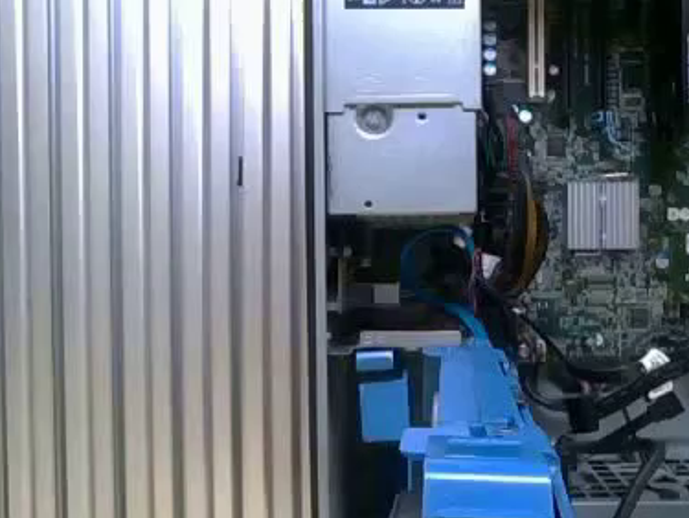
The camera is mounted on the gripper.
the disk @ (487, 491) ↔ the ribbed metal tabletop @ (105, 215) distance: 17 in
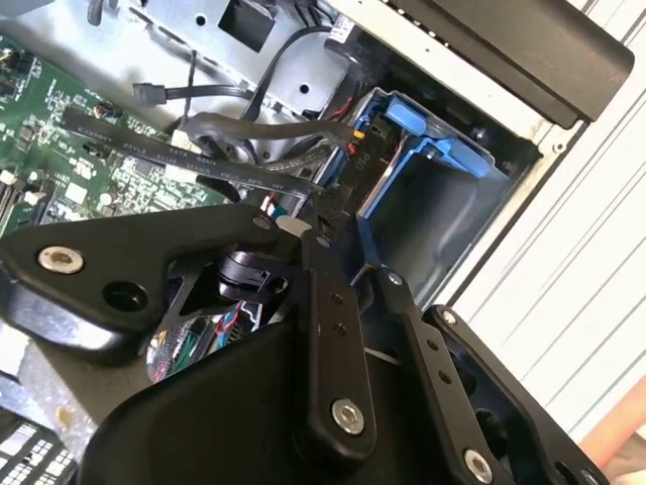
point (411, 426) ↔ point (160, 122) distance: 11 in
